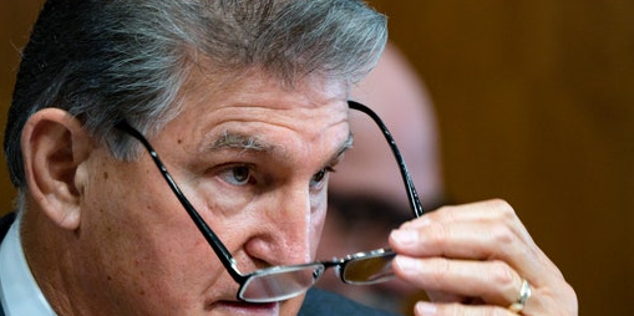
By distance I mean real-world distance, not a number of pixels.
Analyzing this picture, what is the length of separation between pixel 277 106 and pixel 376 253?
29cm

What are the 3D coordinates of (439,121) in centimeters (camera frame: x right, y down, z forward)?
(40, -12, 816)

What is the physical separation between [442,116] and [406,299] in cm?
62

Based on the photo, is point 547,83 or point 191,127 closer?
point 191,127

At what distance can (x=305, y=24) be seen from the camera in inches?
162

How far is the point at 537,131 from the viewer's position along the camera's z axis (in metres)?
8.25

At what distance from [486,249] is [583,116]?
4.34m

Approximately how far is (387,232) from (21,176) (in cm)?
247

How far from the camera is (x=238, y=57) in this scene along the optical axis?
4034 mm

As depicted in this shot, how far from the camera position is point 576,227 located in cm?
847

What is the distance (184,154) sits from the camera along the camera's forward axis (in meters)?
4.03

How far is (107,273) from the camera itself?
164 inches

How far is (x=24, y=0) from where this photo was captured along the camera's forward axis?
7084 mm

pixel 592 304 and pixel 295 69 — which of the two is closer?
pixel 295 69

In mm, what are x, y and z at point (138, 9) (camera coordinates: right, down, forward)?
(-289, -241, 4052)

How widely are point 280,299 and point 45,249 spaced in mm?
562

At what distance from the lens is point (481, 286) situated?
157 inches

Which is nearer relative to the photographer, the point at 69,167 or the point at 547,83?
the point at 69,167

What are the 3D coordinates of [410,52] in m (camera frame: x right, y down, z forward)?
(0.30, -0.34, 8.09)

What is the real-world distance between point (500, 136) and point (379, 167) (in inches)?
51.5

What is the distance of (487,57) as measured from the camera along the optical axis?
26.6 feet
